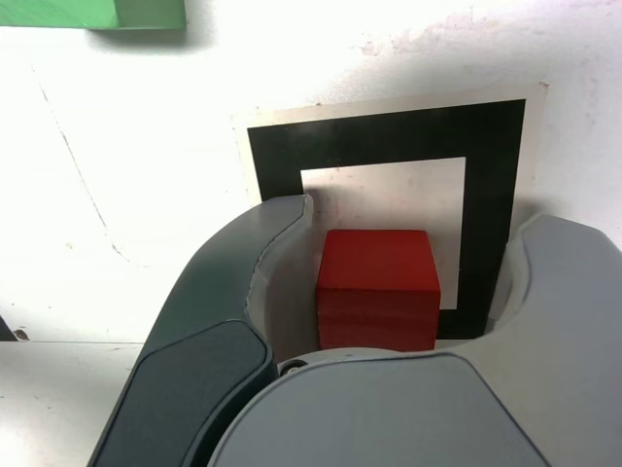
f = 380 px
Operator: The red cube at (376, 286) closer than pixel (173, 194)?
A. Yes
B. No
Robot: A
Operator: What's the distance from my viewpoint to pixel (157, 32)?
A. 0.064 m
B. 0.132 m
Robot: B
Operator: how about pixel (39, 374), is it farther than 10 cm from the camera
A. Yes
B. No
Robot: A
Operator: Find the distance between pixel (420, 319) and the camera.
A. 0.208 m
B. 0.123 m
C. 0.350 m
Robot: B
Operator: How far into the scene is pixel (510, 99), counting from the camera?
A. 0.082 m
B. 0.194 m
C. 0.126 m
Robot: C
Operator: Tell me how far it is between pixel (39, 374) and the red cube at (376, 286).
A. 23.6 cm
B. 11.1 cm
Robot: A
